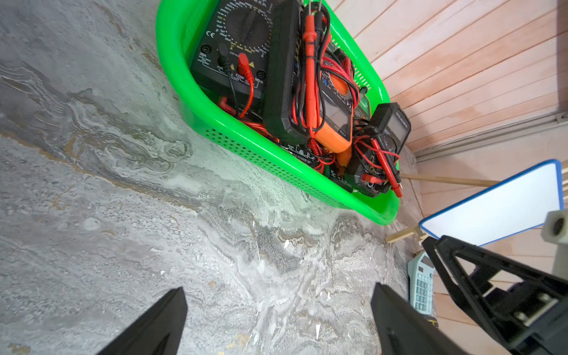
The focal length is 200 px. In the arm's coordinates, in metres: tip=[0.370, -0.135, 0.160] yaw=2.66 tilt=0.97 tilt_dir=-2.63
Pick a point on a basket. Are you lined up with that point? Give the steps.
Basket: pixel (184, 16)
Spot straight below the gripper: (190, 269)
Error right in the image: about -0.053 m
Error up in the image: about 0.178 m
Image right, in the arm's axes = (cos(yaw), sin(yaw)) = (cos(2.66), sin(2.66)) = (-0.886, 0.463)
Image up, in the arm's axes = (-sin(yaw), cos(yaw)) = (-0.463, -0.886)
Move = error right * image right + error up * image up = -0.053 * (-0.886, 0.463) + 0.178 * (-0.463, -0.886) = (-0.035, -0.182) m
Target = tip + move = (0.370, -0.135) + (-0.035, -0.182) = (0.335, -0.317) m
Length of the move = sqrt((-0.035)^2 + (-0.182)^2) = 0.185 m
Lined up (within 0.02 m)? 0.185 >= 0.02, so no
